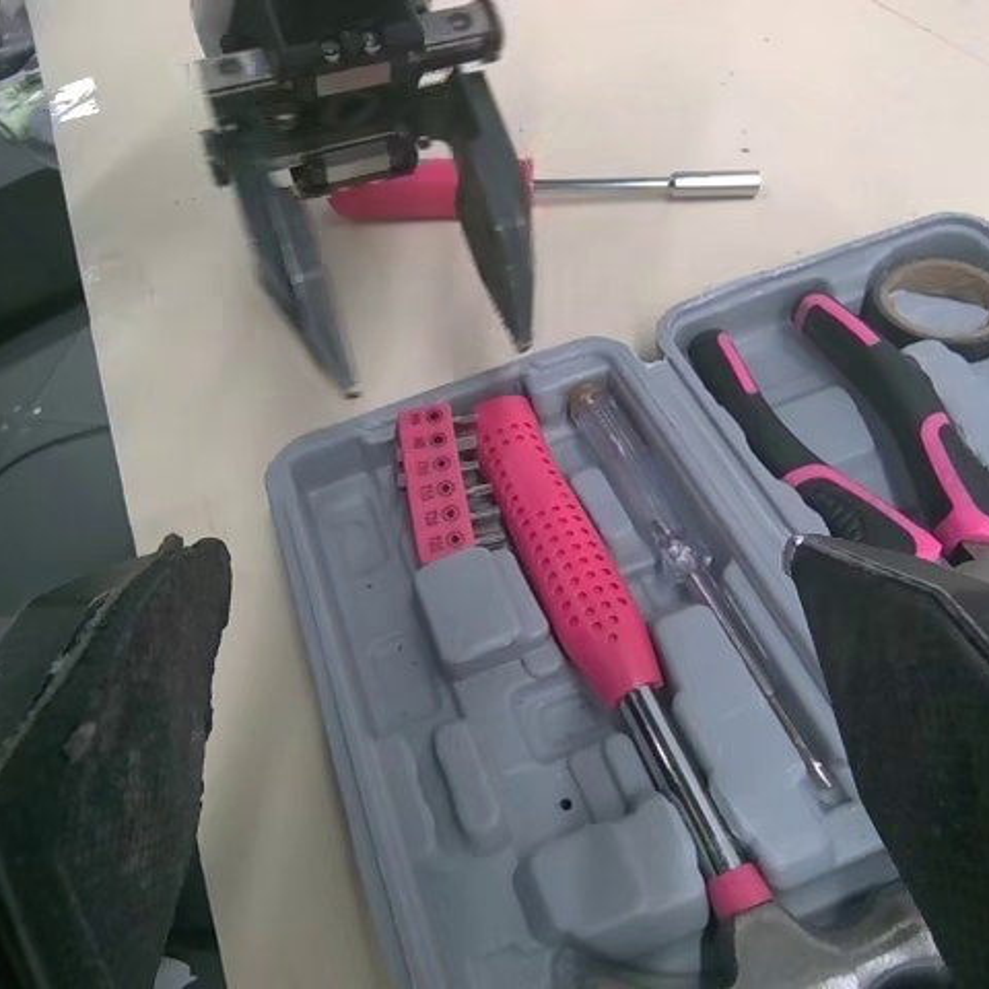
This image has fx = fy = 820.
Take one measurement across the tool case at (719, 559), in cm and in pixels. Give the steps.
True span ≈ 14.8 cm
Opposite edges: (651, 363), (842, 908)
Span in the image = √((842 − 651)² + (908 − 363)²) = 577 px
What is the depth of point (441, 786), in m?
0.19
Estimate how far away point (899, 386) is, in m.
0.23
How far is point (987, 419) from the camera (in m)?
0.22
